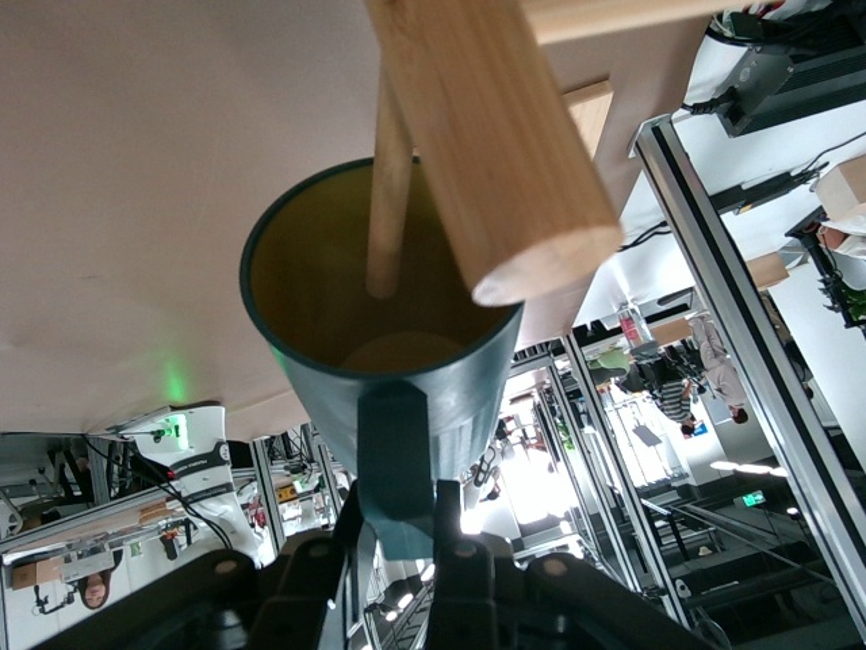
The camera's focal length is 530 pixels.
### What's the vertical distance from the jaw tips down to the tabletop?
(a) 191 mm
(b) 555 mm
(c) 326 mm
(c) 326 mm

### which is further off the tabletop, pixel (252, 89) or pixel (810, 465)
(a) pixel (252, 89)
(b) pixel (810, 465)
(b) pixel (810, 465)

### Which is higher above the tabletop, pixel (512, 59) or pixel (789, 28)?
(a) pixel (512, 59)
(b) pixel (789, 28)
(a) pixel (512, 59)

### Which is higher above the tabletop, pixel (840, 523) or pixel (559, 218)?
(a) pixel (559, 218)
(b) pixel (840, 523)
(b) pixel (840, 523)

